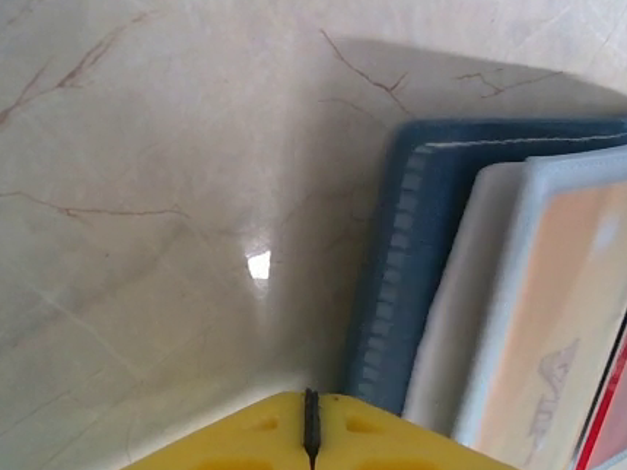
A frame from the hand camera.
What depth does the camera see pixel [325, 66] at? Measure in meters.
0.08
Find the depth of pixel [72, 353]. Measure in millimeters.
82
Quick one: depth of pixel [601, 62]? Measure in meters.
0.11
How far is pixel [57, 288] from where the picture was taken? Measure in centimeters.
8
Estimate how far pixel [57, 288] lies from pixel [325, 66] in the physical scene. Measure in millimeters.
49
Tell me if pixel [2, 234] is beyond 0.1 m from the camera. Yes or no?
no
